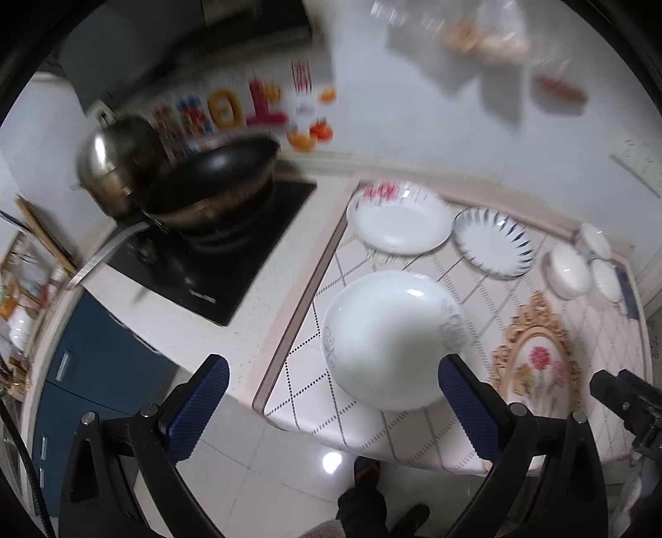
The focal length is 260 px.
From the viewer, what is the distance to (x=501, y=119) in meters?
0.355

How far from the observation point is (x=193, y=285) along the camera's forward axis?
456 millimetres

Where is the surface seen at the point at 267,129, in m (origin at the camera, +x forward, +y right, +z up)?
(0.580, -0.178, 0.409)

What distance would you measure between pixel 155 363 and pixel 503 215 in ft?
4.911

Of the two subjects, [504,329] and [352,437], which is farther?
[504,329]

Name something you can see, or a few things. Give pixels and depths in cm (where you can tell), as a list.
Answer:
- white pink-flowered plate (399, 222): 49.7 cm
- blue-rayed fluted plate (492, 242): 44.7 cm
- diamond-patterned tablecloth (596, 331)

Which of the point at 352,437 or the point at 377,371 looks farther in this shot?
the point at 377,371

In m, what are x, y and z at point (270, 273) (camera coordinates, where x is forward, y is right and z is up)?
(0.457, -0.115, 0.014)

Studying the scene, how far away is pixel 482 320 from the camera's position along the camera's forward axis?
35.9cm

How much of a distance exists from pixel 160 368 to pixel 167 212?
1.000m

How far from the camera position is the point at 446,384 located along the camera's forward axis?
10.2cm

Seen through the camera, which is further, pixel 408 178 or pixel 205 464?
pixel 205 464

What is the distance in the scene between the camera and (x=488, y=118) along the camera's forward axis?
0.369m

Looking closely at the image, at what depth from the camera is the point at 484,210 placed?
46.6cm

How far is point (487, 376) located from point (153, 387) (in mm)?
1407

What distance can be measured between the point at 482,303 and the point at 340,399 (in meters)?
0.277

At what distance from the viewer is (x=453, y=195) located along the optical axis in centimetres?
53.2

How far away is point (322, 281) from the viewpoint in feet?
1.422
